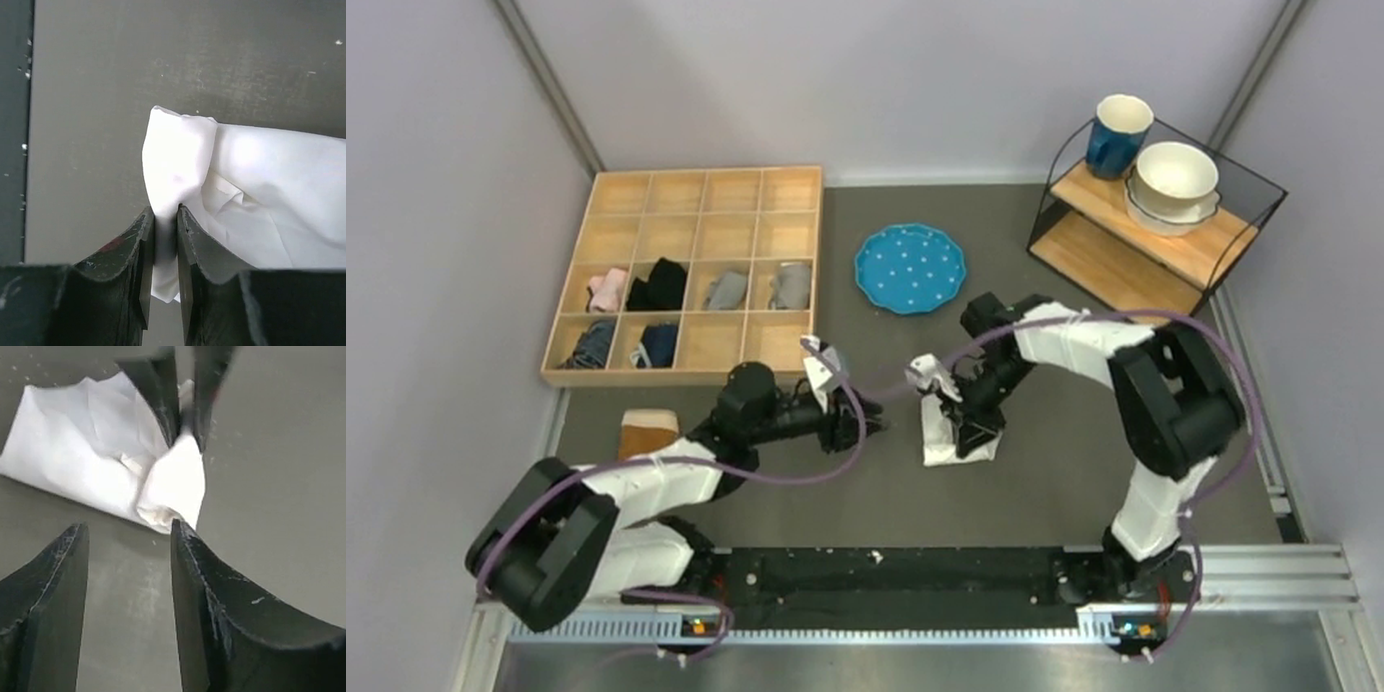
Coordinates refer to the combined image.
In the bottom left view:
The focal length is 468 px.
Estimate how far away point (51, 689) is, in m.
0.082
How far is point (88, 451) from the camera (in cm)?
26.9
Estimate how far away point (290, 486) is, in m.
0.316
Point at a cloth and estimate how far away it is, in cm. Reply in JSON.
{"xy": [84, 444], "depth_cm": 27.0}
